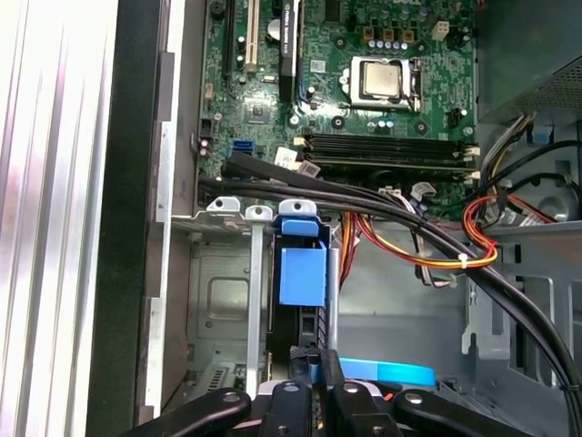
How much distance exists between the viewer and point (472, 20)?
0.33 m

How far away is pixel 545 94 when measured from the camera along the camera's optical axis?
274 millimetres

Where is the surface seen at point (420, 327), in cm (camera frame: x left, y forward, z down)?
(-11.6, 32.3, 9.4)

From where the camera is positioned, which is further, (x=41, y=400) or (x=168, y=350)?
(x=41, y=400)

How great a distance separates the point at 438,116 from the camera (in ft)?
1.06

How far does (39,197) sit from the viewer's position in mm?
316

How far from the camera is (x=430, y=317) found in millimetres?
324

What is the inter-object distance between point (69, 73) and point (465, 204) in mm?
377

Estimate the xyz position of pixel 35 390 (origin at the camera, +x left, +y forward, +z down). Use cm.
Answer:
(21.9, 30.3, 14.2)

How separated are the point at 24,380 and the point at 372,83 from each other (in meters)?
0.39

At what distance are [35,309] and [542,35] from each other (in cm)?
45.5

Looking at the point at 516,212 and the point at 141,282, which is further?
the point at 516,212

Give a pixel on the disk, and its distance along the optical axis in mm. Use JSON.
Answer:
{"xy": [300, 274], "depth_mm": 159}

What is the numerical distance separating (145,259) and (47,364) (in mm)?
242

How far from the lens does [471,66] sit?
0.33 meters

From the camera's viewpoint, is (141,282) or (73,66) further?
(73,66)

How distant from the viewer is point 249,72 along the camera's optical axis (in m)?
0.32

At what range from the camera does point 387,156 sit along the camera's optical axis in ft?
1.02
